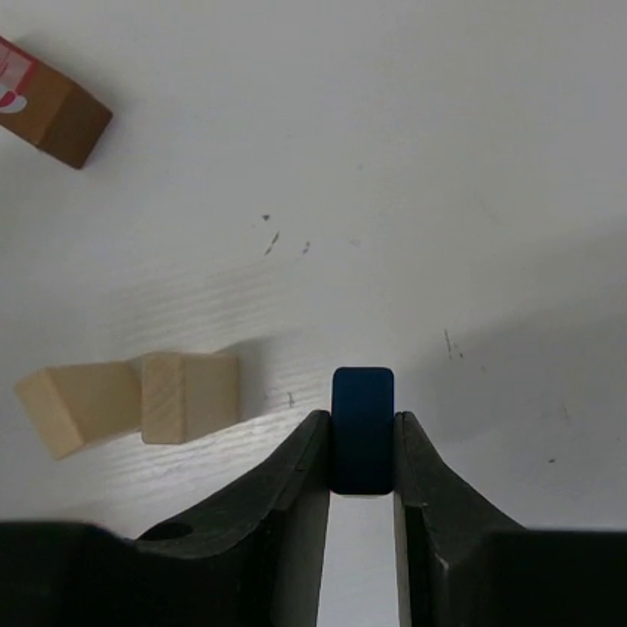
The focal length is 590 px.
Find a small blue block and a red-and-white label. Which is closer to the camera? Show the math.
Small blue block: pixel (363, 416), depth ≈ 13.8 cm
Red-and-white label: pixel (15, 86), depth ≈ 22.3 cm
Depths: 13.8 < 22.3
Closer to the camera: small blue block
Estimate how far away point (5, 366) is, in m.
0.25
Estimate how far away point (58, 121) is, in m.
0.23
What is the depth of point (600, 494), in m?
0.24
